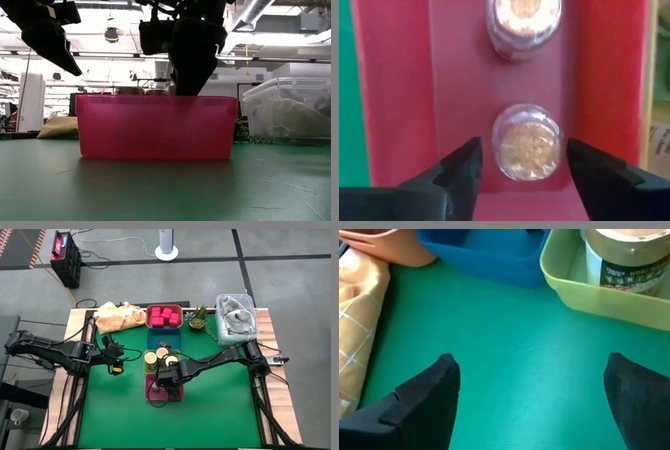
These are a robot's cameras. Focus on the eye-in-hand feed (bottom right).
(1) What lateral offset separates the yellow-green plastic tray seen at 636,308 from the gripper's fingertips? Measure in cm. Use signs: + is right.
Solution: +8.8
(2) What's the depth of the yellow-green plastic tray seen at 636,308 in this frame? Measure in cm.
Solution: 21.5
